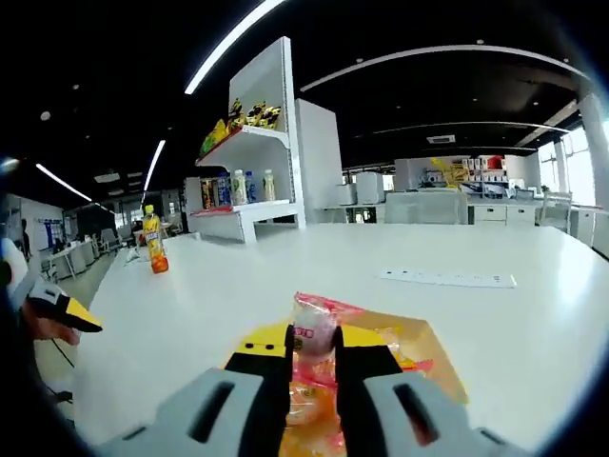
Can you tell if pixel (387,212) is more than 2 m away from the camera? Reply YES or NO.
NO

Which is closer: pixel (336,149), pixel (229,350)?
Pixel (229,350)

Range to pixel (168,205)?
Roughly 5.29 m

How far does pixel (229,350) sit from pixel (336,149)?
Roughly 3.55 m

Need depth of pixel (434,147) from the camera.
Roughly 5.25 m

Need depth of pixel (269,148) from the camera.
Roughly 1.04 m

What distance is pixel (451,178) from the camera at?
Roughly 5.51 m

